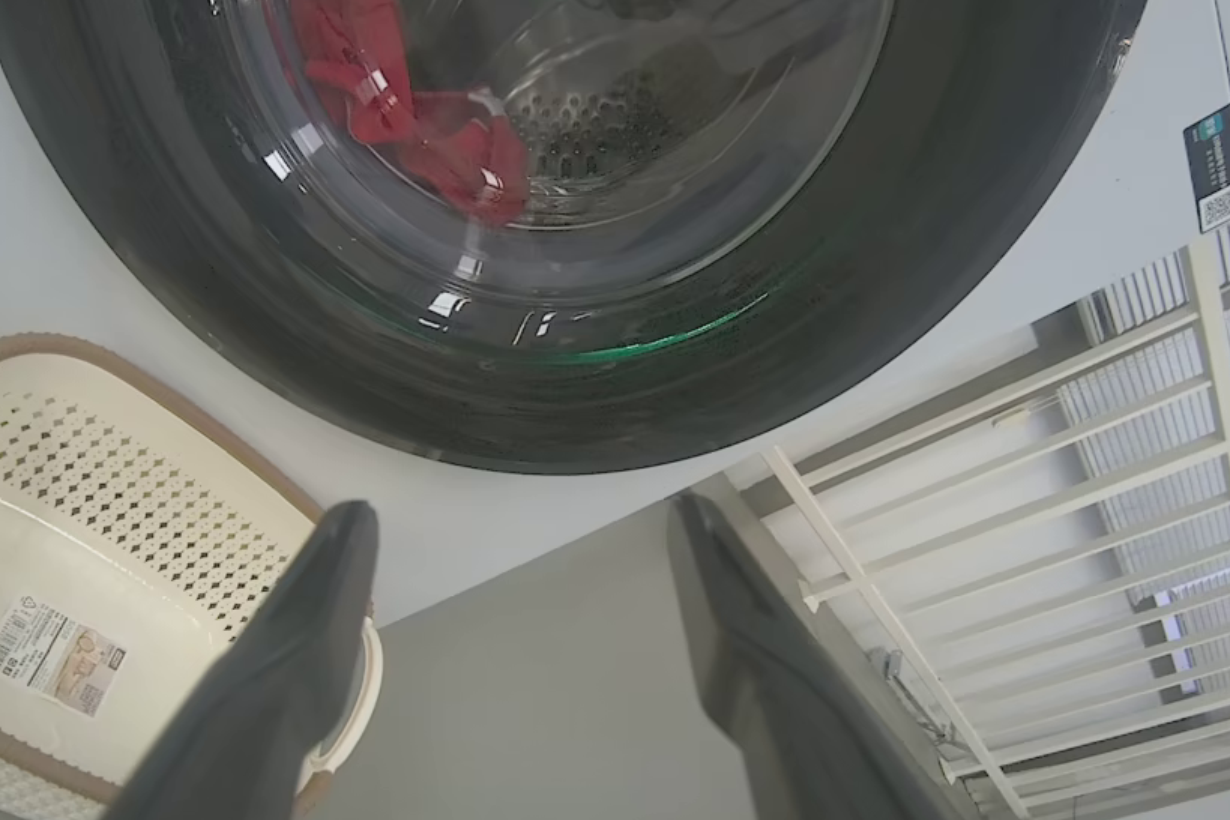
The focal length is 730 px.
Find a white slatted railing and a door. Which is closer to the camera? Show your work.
White slatted railing: pixel (1061, 506), depth ≈ 160.9 cm
Door: pixel (159, 253), depth ≈ 36.9 cm
Comparison: 36.9 < 160.9
Closer to the camera: door
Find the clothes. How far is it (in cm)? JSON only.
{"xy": [392, 101], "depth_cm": 43.4}
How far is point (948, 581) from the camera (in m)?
1.819
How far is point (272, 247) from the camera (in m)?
0.371
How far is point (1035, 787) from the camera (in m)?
2.381
